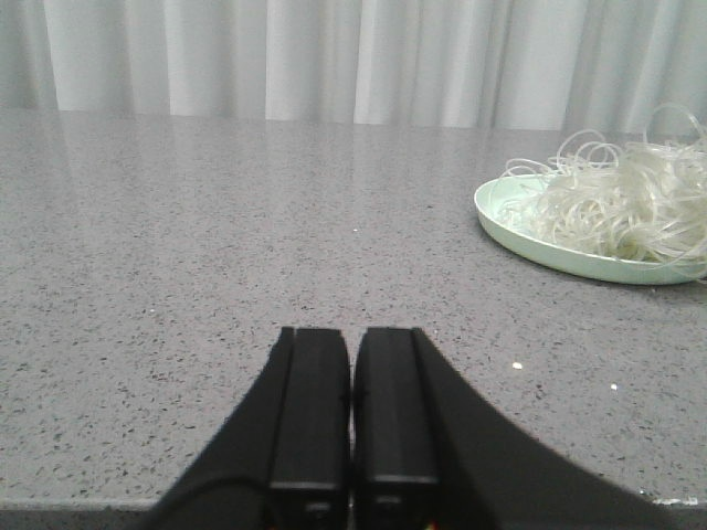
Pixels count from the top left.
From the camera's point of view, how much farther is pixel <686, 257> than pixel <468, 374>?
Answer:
7.2 centimetres.
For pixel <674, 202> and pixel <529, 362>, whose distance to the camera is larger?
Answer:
Pixel <674, 202>.
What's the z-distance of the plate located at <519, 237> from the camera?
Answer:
36.2 centimetres.
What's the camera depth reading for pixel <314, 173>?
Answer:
54.0 centimetres.
